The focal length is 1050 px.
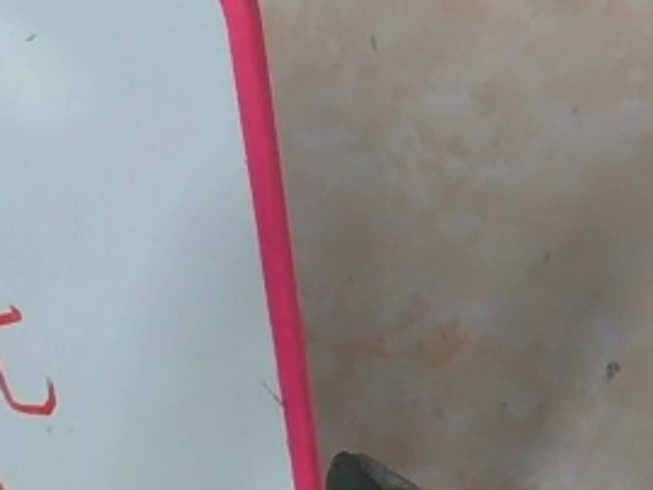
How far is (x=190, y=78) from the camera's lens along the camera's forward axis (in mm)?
226

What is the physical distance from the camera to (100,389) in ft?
0.944

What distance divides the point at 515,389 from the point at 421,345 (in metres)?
0.037

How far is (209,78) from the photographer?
8.83 inches

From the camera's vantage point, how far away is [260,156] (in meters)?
0.230

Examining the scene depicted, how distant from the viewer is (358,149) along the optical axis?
429 mm

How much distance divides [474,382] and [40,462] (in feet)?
0.517

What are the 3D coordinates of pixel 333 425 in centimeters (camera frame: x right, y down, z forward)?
(0.1, 6.8, 40.1)

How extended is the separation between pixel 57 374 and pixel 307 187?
16.6cm

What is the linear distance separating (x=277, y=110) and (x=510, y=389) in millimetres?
148

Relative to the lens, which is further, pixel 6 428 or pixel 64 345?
pixel 6 428

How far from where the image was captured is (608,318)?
38.0 centimetres

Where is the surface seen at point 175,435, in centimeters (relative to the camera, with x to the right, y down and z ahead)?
(-4.1, 5.2, 28.5)

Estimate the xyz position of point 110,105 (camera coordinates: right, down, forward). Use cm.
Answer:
(-4.9, -3.2, 23.7)

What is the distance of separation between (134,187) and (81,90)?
0.026 meters

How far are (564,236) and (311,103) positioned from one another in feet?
0.373

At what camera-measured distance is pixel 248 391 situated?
0.266 m

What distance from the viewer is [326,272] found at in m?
0.420

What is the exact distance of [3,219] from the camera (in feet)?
0.879
